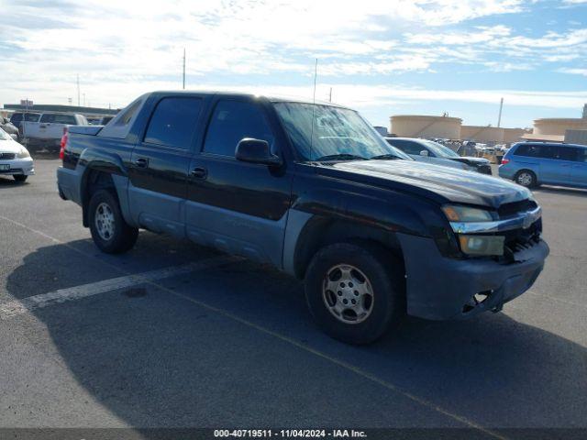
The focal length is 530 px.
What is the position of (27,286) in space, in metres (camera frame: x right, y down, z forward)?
(-2.51, 0.63, 5.01)

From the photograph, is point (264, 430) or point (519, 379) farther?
point (519, 379)

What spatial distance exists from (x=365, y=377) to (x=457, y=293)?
2.72ft

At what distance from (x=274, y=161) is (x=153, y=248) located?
2973 millimetres

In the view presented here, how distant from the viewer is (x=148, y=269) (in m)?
5.73

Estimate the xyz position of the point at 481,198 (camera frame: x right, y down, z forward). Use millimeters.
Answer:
(1305, -150, 3686)

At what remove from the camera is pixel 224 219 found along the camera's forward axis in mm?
4742

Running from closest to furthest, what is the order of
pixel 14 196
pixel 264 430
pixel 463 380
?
pixel 264 430 → pixel 463 380 → pixel 14 196

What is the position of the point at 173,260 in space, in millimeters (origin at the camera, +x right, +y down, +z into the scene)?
(-1389, 474, 6145)

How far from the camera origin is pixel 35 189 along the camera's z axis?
11.3 m

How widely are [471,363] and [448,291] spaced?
2.37ft

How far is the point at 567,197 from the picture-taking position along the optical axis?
654 inches

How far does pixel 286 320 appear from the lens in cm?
451

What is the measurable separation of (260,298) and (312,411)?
2.00 meters

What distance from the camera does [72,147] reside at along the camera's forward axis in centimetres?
668

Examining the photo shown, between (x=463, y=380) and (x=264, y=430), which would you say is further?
(x=463, y=380)

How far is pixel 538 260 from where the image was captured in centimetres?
401

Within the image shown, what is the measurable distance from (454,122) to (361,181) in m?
79.4

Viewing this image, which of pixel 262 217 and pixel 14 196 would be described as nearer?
pixel 262 217

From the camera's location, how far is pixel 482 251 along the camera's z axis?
359 centimetres

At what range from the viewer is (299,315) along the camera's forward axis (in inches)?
182

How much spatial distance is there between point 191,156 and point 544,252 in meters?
3.21

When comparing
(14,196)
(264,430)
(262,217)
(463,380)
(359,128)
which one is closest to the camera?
(264,430)
